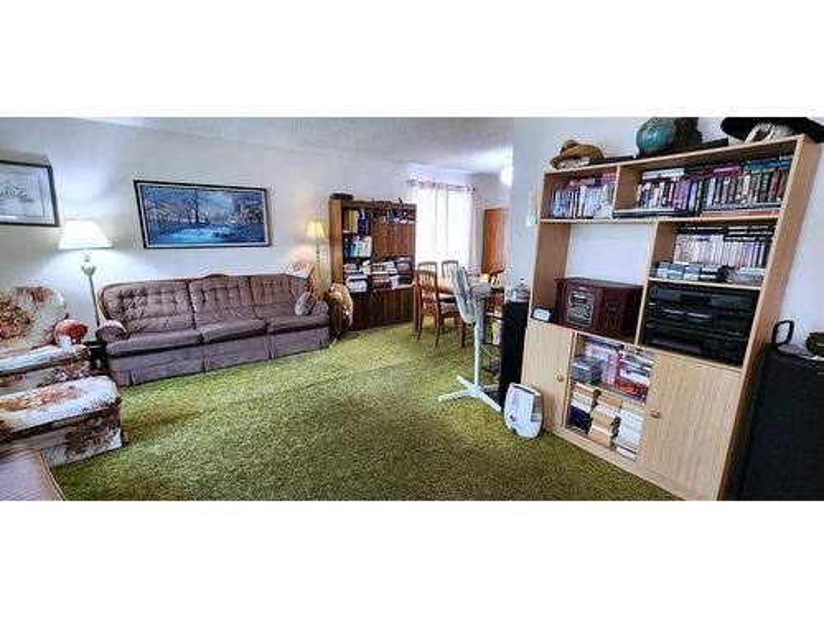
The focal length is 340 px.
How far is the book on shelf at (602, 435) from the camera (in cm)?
199.6
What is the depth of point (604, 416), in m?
1.983
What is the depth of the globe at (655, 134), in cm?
160.9
